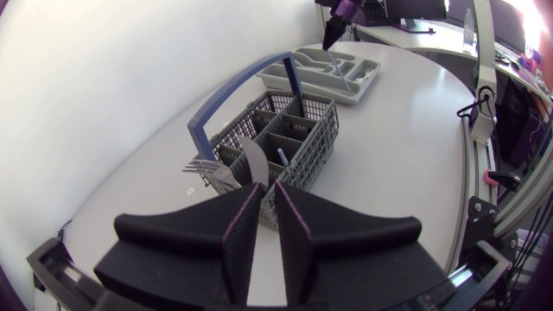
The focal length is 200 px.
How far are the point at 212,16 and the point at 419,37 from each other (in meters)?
1.20

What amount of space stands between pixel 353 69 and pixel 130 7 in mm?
784

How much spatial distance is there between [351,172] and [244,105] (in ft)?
1.31

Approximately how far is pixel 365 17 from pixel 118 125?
1.53 meters

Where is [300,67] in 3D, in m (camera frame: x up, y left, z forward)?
(0.241, -0.105, 0.608)

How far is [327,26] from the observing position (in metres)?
0.37

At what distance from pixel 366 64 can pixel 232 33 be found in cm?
58.4

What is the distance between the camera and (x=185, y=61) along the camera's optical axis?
67.0 cm

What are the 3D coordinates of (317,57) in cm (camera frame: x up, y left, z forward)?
(34.3, -20.2, 73.7)

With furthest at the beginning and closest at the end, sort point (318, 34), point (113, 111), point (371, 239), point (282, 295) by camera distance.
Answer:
point (318, 34), point (113, 111), point (282, 295), point (371, 239)

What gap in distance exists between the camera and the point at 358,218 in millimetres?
52

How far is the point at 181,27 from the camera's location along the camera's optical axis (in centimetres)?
60.3

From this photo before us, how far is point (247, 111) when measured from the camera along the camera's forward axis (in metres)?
0.37

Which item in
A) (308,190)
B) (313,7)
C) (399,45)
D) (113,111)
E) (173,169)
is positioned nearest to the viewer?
(308,190)

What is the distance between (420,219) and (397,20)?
1524 millimetres

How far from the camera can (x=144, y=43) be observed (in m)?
0.53

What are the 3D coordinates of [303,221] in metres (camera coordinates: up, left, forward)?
(-0.024, -0.010, 0.053)

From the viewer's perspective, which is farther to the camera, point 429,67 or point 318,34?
point 318,34

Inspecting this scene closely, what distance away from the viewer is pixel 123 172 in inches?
20.98

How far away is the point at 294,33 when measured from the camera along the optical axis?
1.07 metres

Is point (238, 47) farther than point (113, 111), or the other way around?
point (238, 47)

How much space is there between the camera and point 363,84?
19.36 inches

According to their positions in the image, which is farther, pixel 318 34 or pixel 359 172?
pixel 318 34
